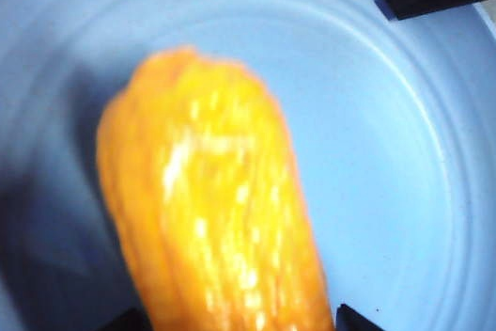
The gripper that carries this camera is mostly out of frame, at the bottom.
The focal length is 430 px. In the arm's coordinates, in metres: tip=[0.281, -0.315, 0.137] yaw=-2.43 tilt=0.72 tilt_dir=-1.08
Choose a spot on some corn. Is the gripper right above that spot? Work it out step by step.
Corn: pixel (224, 272)
Going straight down, the gripper lands at: (243, 318)
Offset right in the image ≈ -0.012 m
Offset up in the image ≈ 0.005 m
Image right, in the arm's axes = (cos(yaw), sin(yaw)) = (cos(-2.43), sin(-2.43)) = (-0.757, -0.653)
Image up, in the arm's axes = (-sin(yaw), cos(yaw)) = (0.653, -0.757)
Move = offset right × image right + offset up × image up = -0.012 × (-0.757, -0.653) + 0.005 × (0.653, -0.757) = (0.012, 0.004) m
Goal = tip + move = (0.281, -0.315) + (0.012, 0.004) = (0.293, -0.311) m
Distance to move = √(0.012² + 0.004²) = 0.013 m
Lined up (within 0.02 m)? 0.013 < 0.02, so yes
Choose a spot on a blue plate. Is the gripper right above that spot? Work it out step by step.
Blue plate: pixel (421, 178)
Going straight down, the gripper lands at: (243, 318)
Offset right in the image ≈ 0.078 m
Offset up in the image ≈ 0.058 m
Image right, in the arm's axes = (cos(yaw), sin(yaw)) = (cos(-2.43), sin(-2.43)) = (-0.757, -0.653)
Image up, in the arm's axes = (-sin(yaw), cos(yaw)) = (0.653, -0.757)
Move = offset right × image right + offset up × image up = 0.078 × (-0.757, -0.653) + 0.058 × (0.653, -0.757) = (-0.021, -0.095) m
Goal = tip + move = (0.281, -0.315) + (-0.021, -0.095) = (0.260, -0.410) m
Distance to move = √((-0.021)² + (-0.095)²) = 0.097 m
Lined up (within 0.02 m)? 0.097 ≥ 0.02, so no
